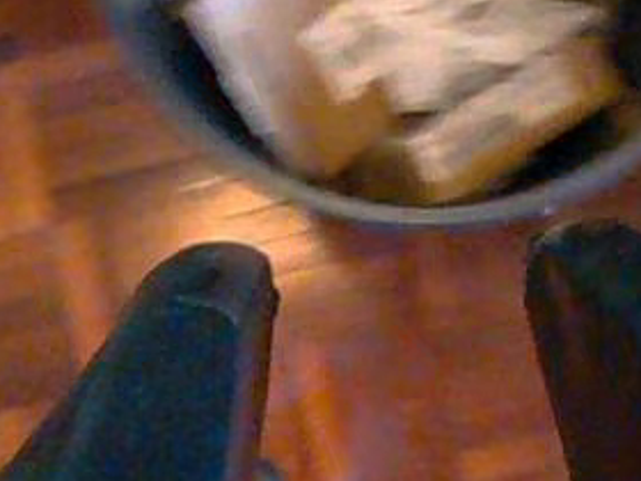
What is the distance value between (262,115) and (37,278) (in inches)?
10.36

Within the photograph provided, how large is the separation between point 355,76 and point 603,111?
131mm

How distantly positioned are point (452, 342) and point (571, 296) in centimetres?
55.0

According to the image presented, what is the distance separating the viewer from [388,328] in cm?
63.4

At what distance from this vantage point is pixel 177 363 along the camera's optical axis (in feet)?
0.230

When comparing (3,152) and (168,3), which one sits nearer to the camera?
(168,3)

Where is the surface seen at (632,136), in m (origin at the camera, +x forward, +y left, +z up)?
(0.409, -0.142, 0.047)

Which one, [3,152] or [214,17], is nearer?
[214,17]

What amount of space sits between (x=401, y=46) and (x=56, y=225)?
30.4 centimetres

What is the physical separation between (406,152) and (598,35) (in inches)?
4.74

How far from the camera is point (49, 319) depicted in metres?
0.661

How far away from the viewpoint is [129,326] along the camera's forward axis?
7.6 centimetres

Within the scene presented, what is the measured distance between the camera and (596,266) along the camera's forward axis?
0.271 feet

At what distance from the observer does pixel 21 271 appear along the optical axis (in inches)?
26.16

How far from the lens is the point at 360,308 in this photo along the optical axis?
636 millimetres

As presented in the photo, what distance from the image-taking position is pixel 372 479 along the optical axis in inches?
24.93

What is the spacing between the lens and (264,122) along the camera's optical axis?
479 millimetres

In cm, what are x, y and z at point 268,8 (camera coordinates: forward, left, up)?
(47.8, 2.6, 12.0)

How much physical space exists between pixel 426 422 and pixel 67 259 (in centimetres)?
27.2

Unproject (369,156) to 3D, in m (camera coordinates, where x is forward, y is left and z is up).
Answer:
(0.495, -0.027, 0.045)
